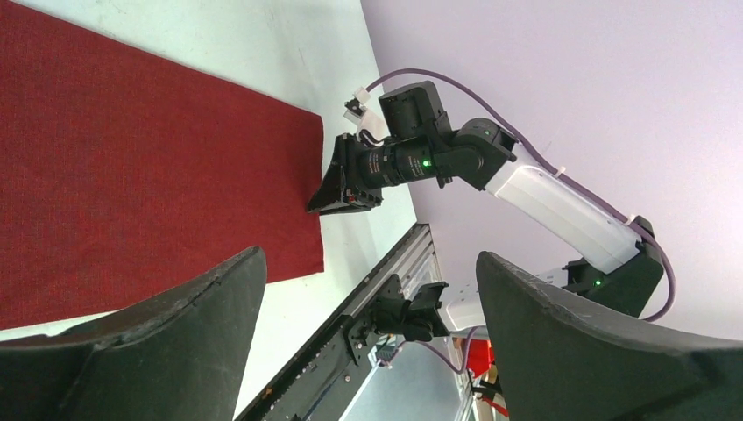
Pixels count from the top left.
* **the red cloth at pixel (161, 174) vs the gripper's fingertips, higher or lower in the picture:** higher
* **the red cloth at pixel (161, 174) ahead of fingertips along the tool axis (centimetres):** 19.2
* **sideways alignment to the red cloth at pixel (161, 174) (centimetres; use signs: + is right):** -21.4
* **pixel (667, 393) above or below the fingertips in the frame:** below
